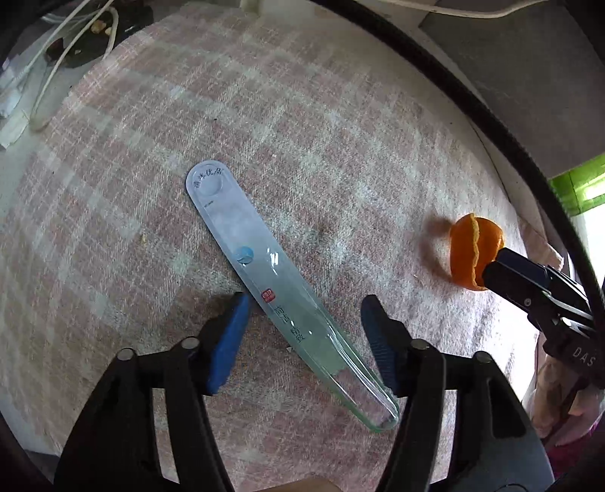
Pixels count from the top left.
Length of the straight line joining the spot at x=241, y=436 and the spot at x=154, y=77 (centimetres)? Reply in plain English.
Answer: distance from the spot at x=241, y=436 to the spot at x=154, y=77 is roughly 33.9 centimetres
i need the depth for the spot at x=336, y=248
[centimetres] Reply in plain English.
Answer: The spot at x=336, y=248 lies at roughly 18.0 centimetres from the camera.
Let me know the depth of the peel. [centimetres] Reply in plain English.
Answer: The peel appears at a camera distance of 16.7 centimetres.
